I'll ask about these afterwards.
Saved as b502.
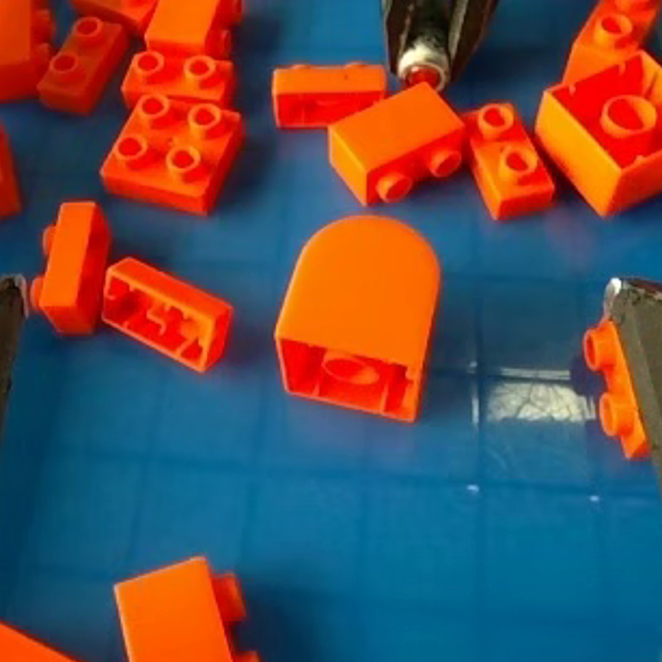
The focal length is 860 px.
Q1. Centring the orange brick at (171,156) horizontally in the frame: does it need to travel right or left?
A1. right

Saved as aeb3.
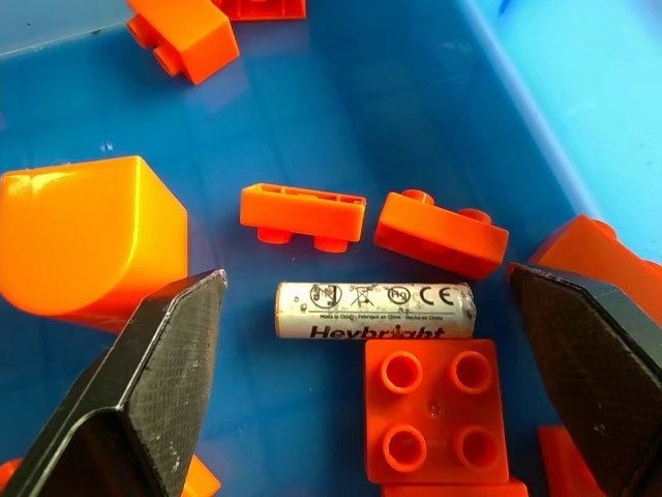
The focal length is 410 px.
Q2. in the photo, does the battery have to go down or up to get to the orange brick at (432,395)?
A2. down

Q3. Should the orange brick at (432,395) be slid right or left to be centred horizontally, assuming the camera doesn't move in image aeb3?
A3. left

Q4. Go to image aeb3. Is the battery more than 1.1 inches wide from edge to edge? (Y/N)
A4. N.

